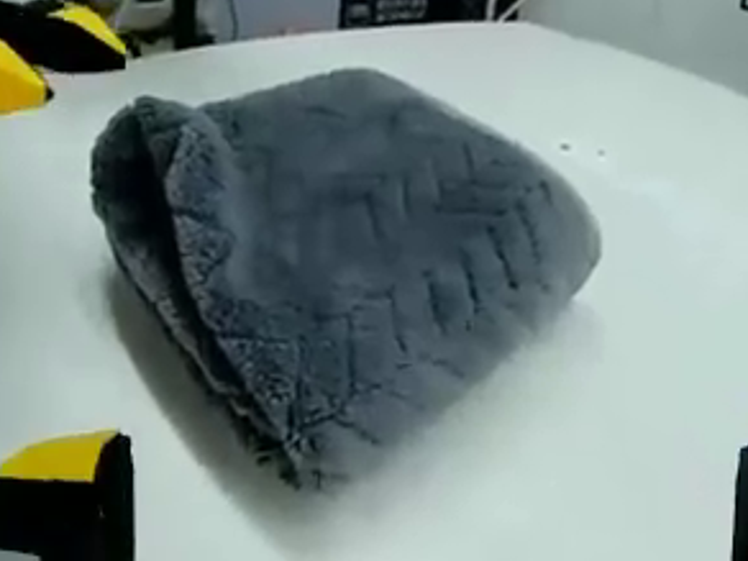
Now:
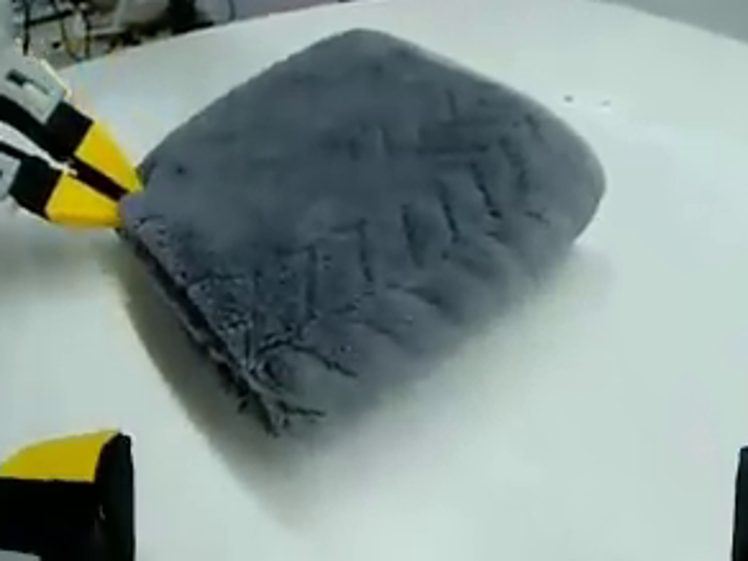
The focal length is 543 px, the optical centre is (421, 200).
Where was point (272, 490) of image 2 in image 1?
[286, 534]
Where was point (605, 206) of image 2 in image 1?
[600, 266]
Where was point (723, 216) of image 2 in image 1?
[715, 275]
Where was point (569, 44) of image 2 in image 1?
[570, 90]
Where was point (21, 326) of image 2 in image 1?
[19, 344]
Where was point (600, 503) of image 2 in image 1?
[590, 553]
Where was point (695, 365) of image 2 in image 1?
[683, 422]
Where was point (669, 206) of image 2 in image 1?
[664, 263]
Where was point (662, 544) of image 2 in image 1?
out of view
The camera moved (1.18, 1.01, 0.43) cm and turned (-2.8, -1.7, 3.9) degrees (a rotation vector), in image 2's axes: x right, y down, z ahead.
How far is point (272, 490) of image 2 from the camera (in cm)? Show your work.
In image 1: (286, 534)
Lens distortion: too large to triangulate
Depth ≈ 14.9 cm
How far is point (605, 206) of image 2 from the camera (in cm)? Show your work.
In image 1: (600, 266)
Lens distortion: too large to triangulate
Depth ≈ 30.7 cm
